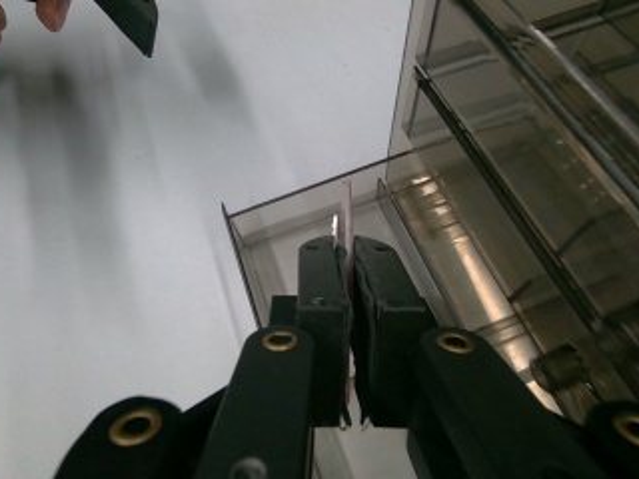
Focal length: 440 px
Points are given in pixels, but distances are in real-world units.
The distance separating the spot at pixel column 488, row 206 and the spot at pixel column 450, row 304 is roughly 6 cm.
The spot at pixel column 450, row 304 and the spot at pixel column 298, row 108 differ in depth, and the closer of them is the spot at pixel column 450, row 304.
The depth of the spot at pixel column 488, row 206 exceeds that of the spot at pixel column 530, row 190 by 2 cm.
